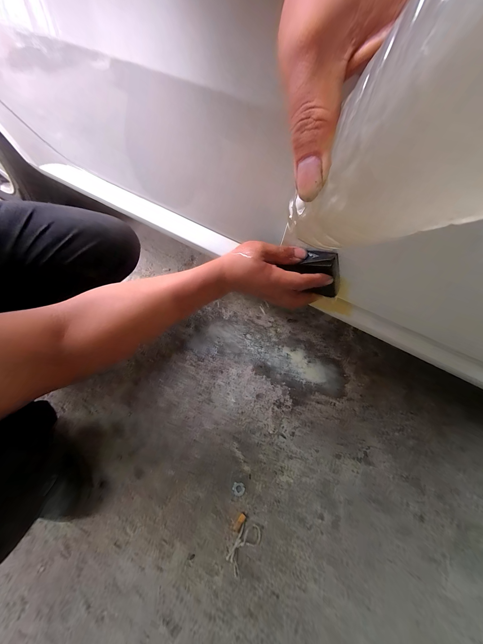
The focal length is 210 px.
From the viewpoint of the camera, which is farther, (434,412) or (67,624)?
(434,412)

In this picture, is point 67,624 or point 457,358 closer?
point 457,358

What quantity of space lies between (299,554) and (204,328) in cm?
53.6

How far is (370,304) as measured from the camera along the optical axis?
1.057 feet

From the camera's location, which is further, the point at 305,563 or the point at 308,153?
the point at 305,563

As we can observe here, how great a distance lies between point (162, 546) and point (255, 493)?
198 mm

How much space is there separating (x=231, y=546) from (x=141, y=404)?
0.343m

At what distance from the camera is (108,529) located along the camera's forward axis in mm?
408

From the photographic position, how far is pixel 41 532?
1.356 ft

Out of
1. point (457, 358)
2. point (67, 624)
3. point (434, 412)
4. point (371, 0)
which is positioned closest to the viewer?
point (371, 0)

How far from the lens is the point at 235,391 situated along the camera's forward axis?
547mm

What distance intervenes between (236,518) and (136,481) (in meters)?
0.223

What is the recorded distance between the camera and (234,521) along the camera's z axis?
42.3cm

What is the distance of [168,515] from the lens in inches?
16.78

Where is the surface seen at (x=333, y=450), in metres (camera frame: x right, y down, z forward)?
(0.216, 0.303, 0.495)

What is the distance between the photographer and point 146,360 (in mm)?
574

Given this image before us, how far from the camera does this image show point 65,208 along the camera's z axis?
0.413m

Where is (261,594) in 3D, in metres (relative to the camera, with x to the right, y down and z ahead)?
(0.036, 0.485, 0.375)

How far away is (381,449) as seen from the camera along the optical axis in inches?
19.84

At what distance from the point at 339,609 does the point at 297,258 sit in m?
0.610

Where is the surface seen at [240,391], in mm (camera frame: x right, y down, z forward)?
(-3, 180, 547)

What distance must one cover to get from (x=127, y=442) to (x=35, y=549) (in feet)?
0.723

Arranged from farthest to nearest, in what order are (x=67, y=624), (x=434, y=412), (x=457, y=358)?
(x=434, y=412) → (x=67, y=624) → (x=457, y=358)
